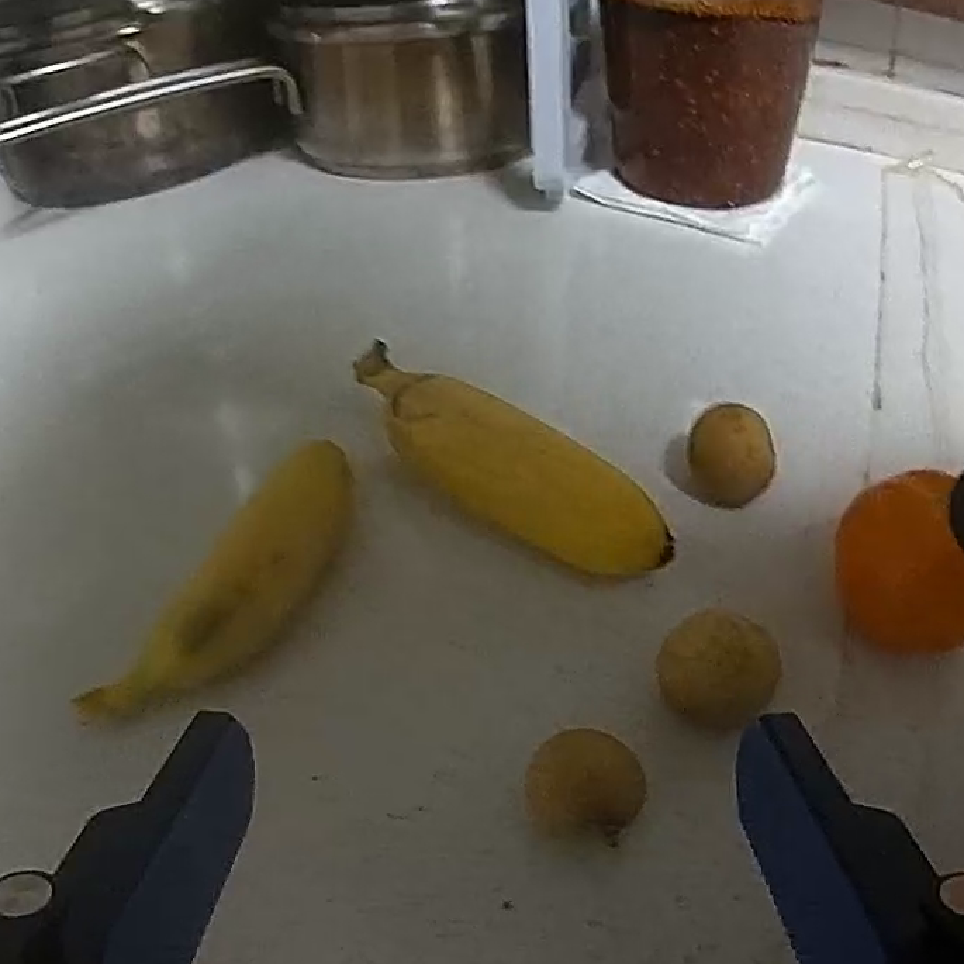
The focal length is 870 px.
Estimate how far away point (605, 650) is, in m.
0.204
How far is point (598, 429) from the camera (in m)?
0.266
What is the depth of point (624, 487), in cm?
21.4
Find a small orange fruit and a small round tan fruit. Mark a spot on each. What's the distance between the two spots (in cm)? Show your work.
Small orange fruit: pixel (914, 590), depth ≈ 18.0 cm
Small round tan fruit: pixel (586, 780), depth ≈ 16.0 cm
Difference in the image plane ≈ 8.4 cm
Depth difference = 18.0 - 16.0 = 2.0 cm
Total distance = √(difference in the image plane² + depth difference²) = √(8.4² + 2.0²) = 8.6 cm
